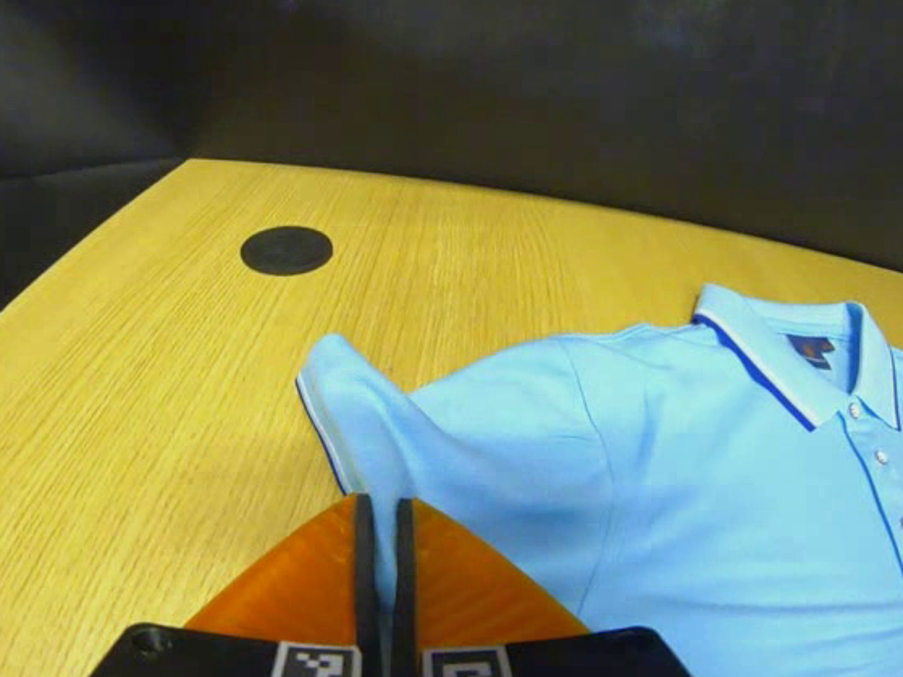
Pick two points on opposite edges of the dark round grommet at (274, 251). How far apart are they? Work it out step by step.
Physical size ≈ 5.1 cm
Edges: (239, 251), (333, 251)
Apparent size = 333 - 239 = 94 px
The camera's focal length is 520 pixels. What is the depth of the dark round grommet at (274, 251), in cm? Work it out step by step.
Distance = focal length * physical size / apparent size = 520 * 5.1 / 94 = 28.2 cm
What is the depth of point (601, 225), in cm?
33.5
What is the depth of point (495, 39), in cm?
27.5
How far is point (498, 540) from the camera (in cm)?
14.8
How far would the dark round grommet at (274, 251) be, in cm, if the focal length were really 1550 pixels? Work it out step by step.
Distance = focal length * physical size / apparent size = 1550 * 5.1 / 94 = 84.1 cm
